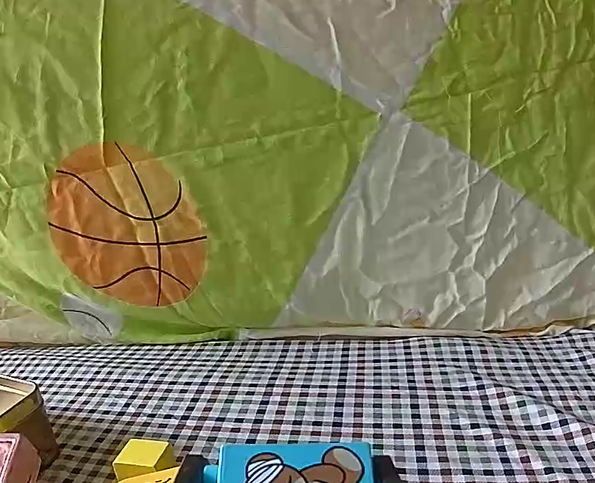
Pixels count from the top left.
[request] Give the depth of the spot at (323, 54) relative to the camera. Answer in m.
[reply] Maybe 0.358 meters.
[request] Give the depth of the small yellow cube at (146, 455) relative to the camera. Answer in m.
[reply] Maybe 0.217 meters.
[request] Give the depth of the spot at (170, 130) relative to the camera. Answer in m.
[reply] Maybe 0.369 meters.
